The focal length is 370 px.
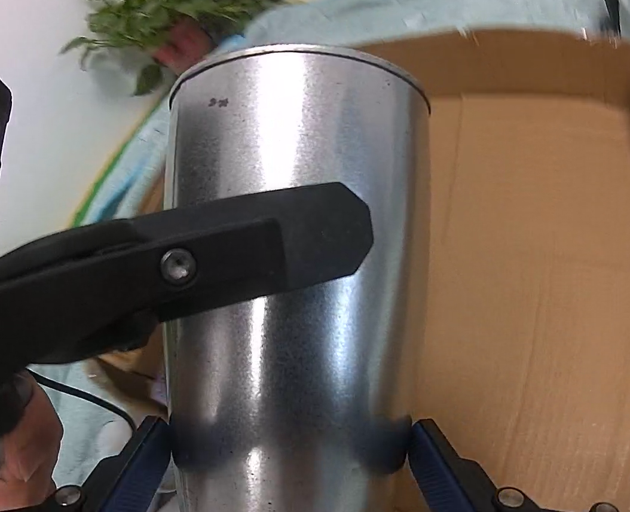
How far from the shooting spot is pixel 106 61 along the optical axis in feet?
2.641

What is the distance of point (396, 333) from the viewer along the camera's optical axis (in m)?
0.090

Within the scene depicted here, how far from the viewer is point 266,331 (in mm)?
80

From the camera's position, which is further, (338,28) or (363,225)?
(338,28)

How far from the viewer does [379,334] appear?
8.7 centimetres

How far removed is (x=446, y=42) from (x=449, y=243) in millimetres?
202

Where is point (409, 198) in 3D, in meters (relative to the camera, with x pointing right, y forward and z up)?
(0.024, 0.093, 0.015)

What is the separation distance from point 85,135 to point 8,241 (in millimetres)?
343

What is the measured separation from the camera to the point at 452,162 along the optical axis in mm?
308

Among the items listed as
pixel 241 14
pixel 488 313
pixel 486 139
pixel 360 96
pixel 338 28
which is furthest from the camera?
pixel 241 14

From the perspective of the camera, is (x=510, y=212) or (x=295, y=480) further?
(x=510, y=212)

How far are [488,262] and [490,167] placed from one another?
94 mm

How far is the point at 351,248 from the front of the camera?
0.079 m

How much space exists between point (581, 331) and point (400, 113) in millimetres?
196

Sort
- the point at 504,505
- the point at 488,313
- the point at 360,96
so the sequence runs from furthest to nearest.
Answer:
the point at 488,313, the point at 360,96, the point at 504,505

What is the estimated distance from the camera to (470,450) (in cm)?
18.4

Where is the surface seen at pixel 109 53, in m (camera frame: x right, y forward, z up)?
(-0.545, 0.803, 0.595)

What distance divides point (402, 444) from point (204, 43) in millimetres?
1060

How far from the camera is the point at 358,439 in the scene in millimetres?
84

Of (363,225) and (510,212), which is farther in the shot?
(510,212)

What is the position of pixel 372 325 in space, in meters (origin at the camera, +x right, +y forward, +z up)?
(0.014, 0.086, -0.016)

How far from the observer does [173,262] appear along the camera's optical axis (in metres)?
0.059

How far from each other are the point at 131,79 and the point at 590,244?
110.5cm
